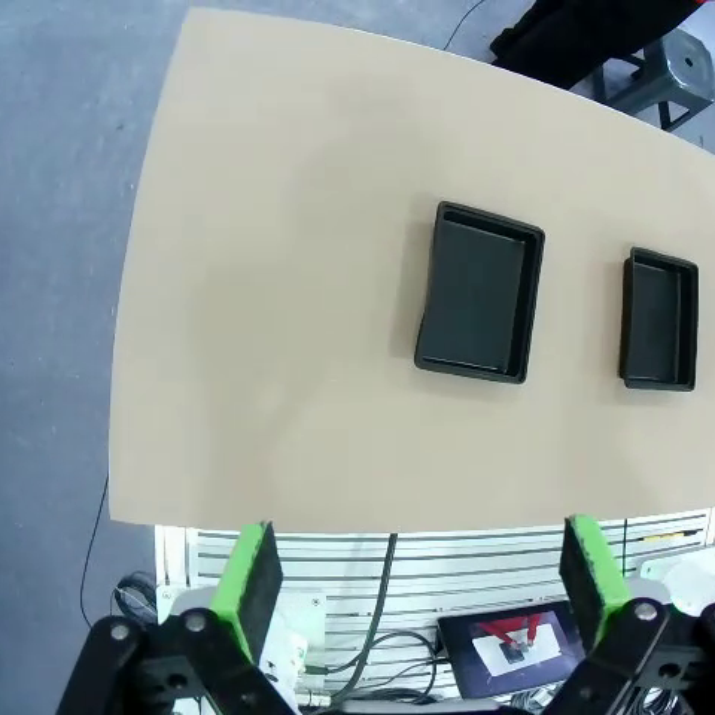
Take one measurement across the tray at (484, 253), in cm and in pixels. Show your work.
Physical span: about 18.9 cm
Opposite edges: (468, 375), (493, 215)
Span in pixels = sqrt((493 - 468)^2 + (375 - 215)^2) = 162 px
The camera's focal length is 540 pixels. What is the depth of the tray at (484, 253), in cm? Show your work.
Depth = focal length * physical span / span in pixels = 540 * 18.9 / 162 = 63.0 cm
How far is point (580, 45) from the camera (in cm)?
121.9
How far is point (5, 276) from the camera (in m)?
1.13
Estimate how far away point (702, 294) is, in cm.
76.3
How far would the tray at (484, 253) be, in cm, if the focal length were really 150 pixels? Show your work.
Depth = focal length * physical span / span in pixels = 150 * 18.9 / 162 = 17.5 cm
